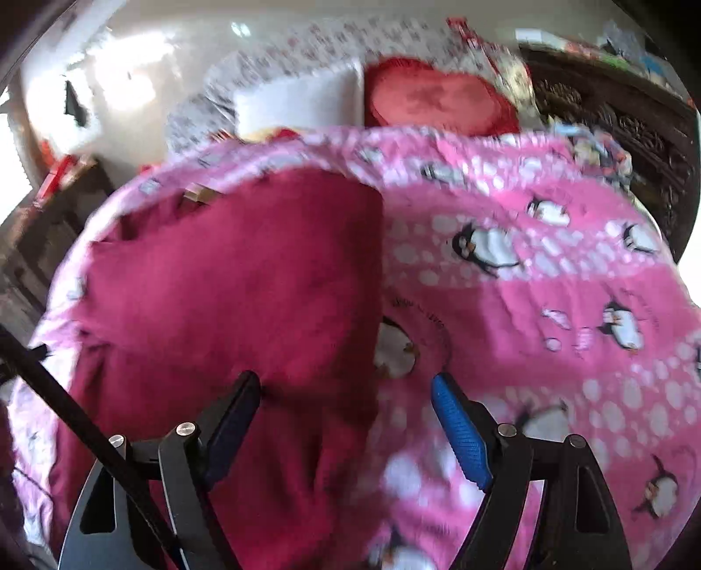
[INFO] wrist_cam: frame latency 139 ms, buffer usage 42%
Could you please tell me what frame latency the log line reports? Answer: The log line reports a frame latency of 139 ms.
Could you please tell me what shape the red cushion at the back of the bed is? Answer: Heart-shaped
Let me know the depth of the surface at (277,434). [inches] No need to be exact. Format: JSON Answer: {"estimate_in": 5}
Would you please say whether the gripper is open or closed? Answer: It is open
The surface at (311,73) nearer to the lens than the surface at (395,148)? Format: JSON Answer: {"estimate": false}
Quick one: the blanket at (547,285) nearer the lens than the spot at (197,193)? Format: JSON Answer: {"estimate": true}
How much more depth does the surface at (498,239) have than the surface at (239,417)? [inches] No need to be exact. Format: JSON Answer: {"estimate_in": 4}
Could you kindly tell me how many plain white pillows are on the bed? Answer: There is one plain white pillow on the bed.
